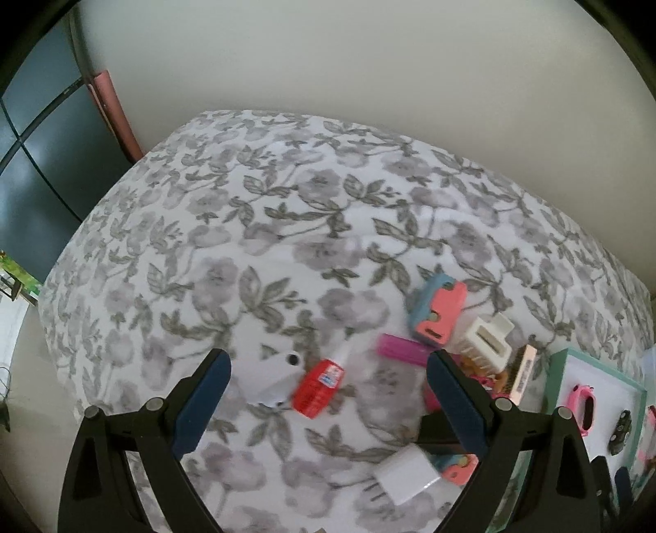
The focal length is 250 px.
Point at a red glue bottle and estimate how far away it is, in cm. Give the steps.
Pixel: (322, 382)
Endpoints: (310, 370), (338, 388)
Span in pixels = sqrt((338 - 310)**2 + (388 - 370)**2) = 33 px
True span ~ 2.8 cm
Distance from the camera = focal length * true span / span in pixels = 250 * 2.8 / 33 = 21.2 cm
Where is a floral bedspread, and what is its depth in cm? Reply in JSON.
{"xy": [260, 235], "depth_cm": 29.7}
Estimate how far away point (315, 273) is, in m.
0.266
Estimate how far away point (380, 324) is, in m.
0.236
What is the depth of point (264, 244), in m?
0.284
